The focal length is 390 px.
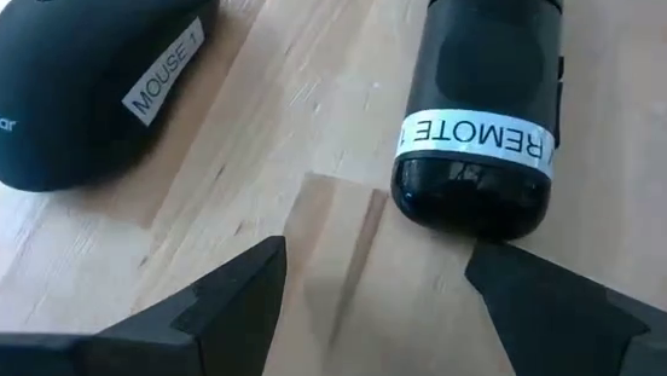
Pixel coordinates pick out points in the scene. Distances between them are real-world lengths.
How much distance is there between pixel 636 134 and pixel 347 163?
0.087m

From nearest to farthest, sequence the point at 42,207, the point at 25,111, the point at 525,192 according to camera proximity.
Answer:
1. the point at 525,192
2. the point at 25,111
3. the point at 42,207

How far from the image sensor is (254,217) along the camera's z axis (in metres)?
0.125

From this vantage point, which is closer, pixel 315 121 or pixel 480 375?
pixel 480 375

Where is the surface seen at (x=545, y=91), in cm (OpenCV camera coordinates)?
(5.7, -2.6, 10.2)

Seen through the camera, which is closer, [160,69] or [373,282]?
[373,282]

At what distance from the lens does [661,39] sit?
0.402ft

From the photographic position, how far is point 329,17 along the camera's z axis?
0.486 ft

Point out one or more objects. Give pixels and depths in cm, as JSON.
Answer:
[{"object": "rounded black computer mouse", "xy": [82, 68], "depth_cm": 11.9}]

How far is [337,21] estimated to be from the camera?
0.147 meters

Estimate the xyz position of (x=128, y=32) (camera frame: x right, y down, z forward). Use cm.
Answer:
(-6.4, -4.9, 12.4)

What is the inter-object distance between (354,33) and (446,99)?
57mm

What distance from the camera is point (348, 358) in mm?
106

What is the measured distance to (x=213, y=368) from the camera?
0.064 metres

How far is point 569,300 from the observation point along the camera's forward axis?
0.224ft

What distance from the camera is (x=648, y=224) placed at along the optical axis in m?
0.105

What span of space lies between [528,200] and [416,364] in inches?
2.03

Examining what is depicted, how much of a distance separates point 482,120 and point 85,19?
0.395ft
